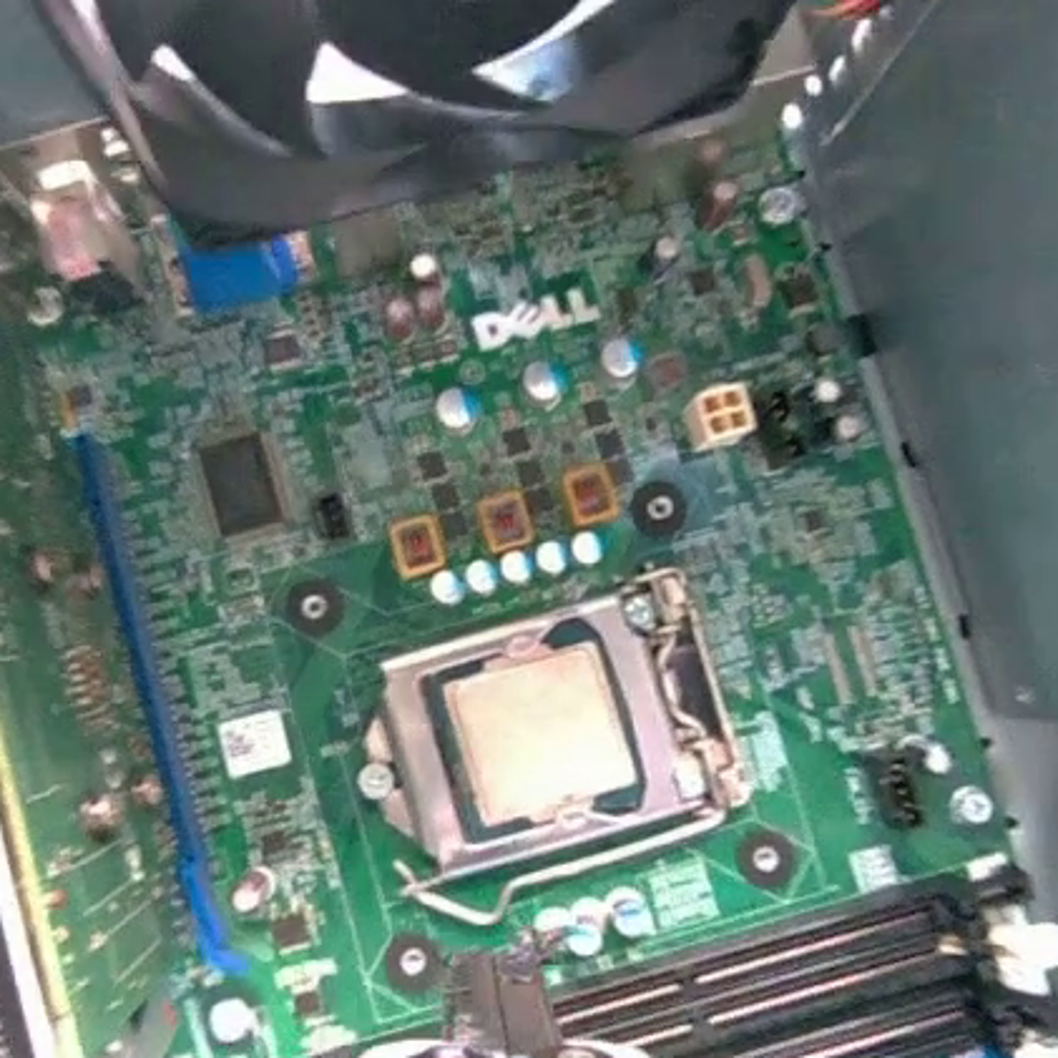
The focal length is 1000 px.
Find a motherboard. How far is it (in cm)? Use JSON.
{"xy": [368, 599], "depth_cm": 20.9}
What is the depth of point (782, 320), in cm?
21.2
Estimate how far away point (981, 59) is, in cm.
16.0
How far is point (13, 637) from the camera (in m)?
0.15
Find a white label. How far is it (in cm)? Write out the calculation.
Location: (250, 740)
Opposite edges: (224, 751), (285, 735)
Size in the image = sqrt((285 - 224)^2 + (751 - 735)^2) = 63 px
Actual size ≈ 1.3 cm
Depth = focal length * actual size / size in the image = 1000 * 1.3 / 63 = 20.6 cm
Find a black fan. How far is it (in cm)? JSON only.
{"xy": [285, 96], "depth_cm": 14.0}
